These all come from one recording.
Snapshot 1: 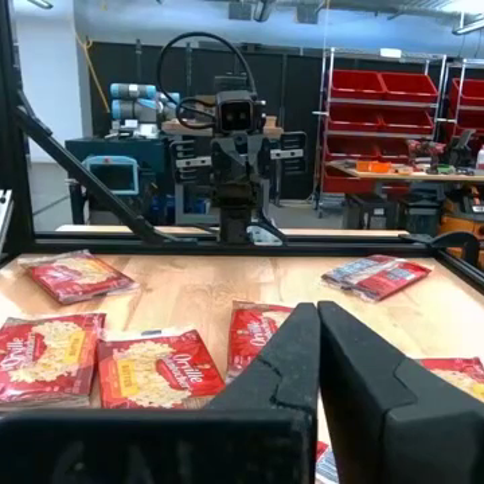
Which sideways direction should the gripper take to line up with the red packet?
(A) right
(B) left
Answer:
A
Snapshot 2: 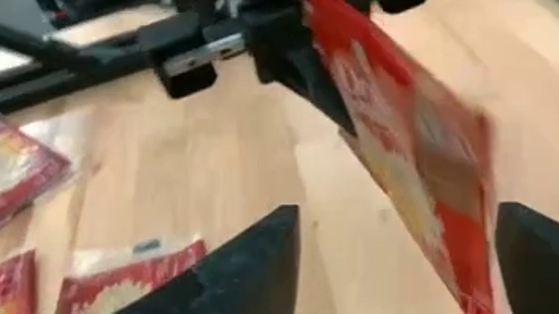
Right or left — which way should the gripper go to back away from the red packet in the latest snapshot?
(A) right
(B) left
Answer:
B
